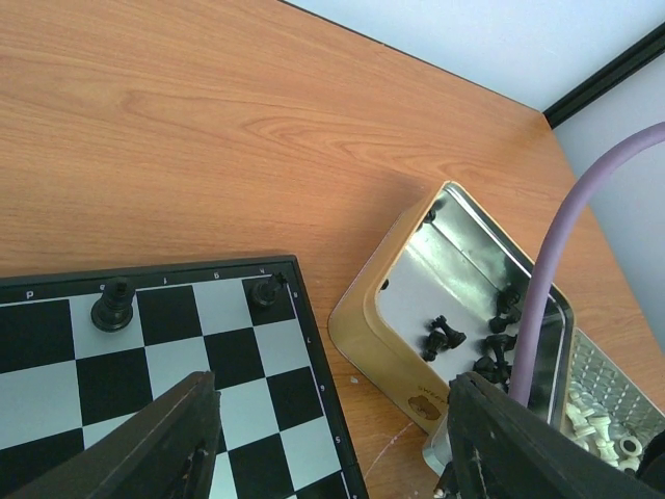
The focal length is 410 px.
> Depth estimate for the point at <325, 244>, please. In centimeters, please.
33 centimeters.
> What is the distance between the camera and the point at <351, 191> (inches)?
15 inches.
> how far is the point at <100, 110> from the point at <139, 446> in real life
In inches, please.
11 inches.
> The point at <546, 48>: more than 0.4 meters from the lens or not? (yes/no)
Yes.
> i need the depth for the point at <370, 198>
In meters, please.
0.39 meters.
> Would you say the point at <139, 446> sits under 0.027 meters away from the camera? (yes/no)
No.
